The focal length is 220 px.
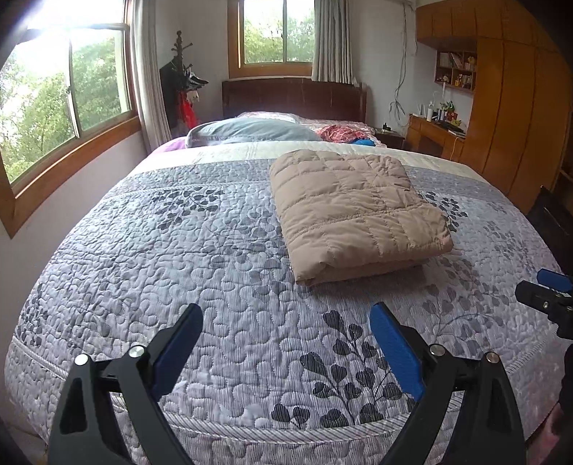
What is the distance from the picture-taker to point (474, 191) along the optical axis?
1.794ft

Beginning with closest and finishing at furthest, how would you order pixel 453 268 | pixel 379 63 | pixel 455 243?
pixel 453 268 < pixel 455 243 < pixel 379 63

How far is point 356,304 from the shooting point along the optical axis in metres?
0.266

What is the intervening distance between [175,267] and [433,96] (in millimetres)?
3568

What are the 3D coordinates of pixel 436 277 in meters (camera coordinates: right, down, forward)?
(0.240, 0.069, 0.294)

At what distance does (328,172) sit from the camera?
0.367 metres

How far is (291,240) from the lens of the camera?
29.3 centimetres

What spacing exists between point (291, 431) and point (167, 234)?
1.204ft

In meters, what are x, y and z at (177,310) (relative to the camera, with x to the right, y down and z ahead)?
(-0.142, 0.100, 0.253)

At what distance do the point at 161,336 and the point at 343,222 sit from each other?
0.244 m

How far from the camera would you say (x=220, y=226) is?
1.274ft

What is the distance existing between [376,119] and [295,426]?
10.379ft

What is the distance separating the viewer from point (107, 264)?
1.018 ft

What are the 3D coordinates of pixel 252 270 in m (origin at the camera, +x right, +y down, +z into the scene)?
(-0.048, 0.053, 0.308)

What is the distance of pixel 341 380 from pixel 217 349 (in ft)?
0.465

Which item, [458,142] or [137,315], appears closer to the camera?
[137,315]

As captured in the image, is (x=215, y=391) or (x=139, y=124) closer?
(x=215, y=391)

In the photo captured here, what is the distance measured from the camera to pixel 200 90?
2272 millimetres

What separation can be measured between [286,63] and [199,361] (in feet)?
9.904

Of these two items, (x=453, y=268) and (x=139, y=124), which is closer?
(x=453, y=268)

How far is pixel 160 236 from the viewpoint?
366 millimetres

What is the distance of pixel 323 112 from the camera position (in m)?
2.459

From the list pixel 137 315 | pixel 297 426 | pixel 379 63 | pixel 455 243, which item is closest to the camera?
pixel 297 426
